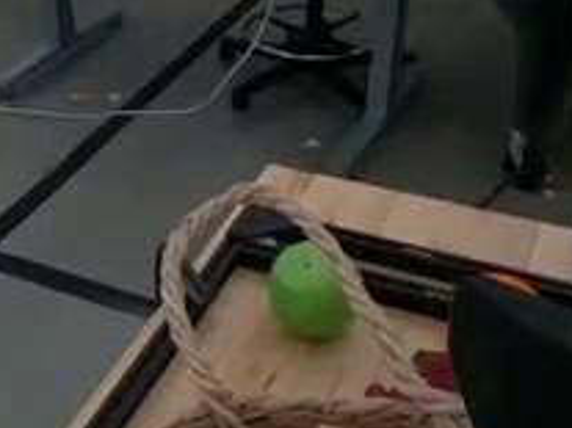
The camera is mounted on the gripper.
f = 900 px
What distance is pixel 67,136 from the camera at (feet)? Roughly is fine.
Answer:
9 feet
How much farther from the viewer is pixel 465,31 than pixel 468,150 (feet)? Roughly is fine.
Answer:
2 feet
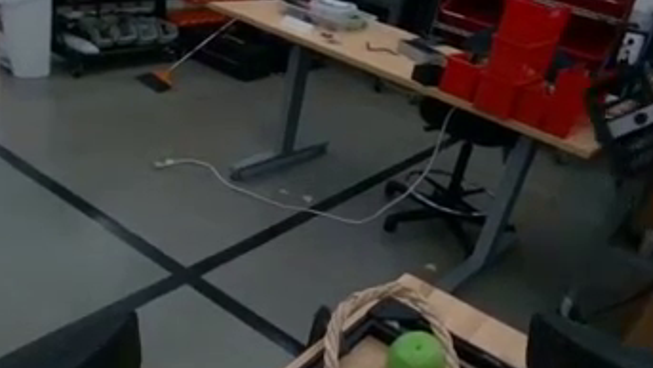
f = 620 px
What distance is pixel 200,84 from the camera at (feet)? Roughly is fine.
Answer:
14 feet
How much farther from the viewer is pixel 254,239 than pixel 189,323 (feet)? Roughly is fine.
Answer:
2 feet
